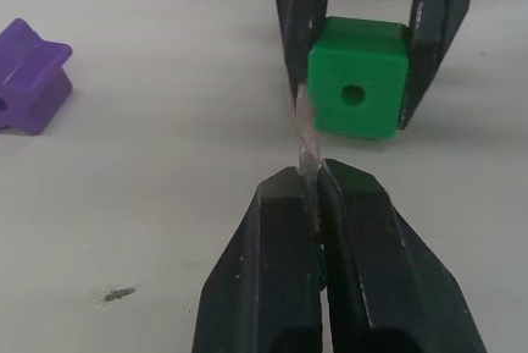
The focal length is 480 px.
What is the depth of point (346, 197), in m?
0.077
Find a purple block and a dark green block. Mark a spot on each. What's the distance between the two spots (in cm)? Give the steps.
Purple block: at (17, 87), depth ≈ 15.8 cm
Dark green block: at (359, 58), depth ≈ 13.8 cm
Gap across the image ≈ 10.9 cm
Depth gap = 15.8 − 13.8 = 2.0 cm
Straight-line distance = √(gap across the image² + depth gap²) = √(10.9² + 2.0²) = 11.1 cm
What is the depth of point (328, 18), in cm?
15.7
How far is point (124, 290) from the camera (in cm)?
12.3
